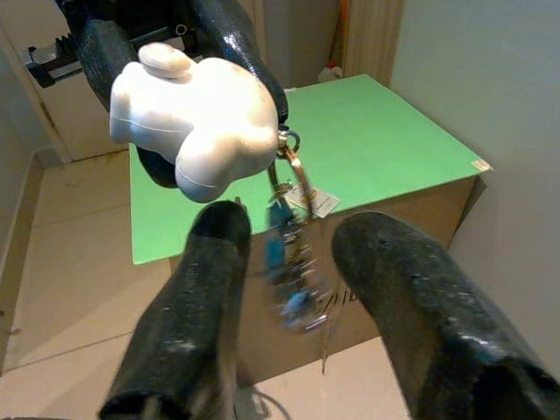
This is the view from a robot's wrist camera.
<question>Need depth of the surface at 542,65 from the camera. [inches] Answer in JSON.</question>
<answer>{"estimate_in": 20.8}</answer>
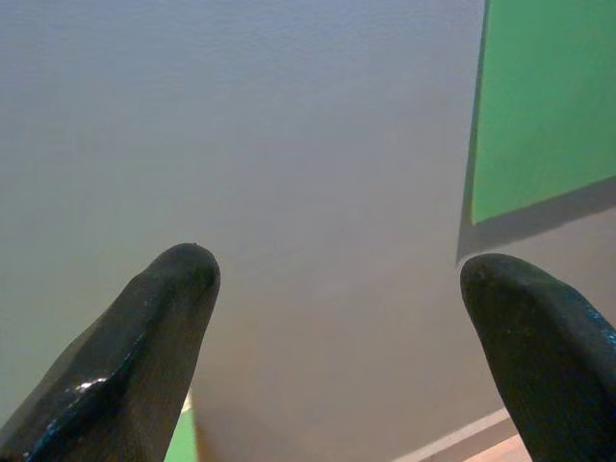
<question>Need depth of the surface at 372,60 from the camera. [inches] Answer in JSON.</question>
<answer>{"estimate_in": 12.9}</answer>
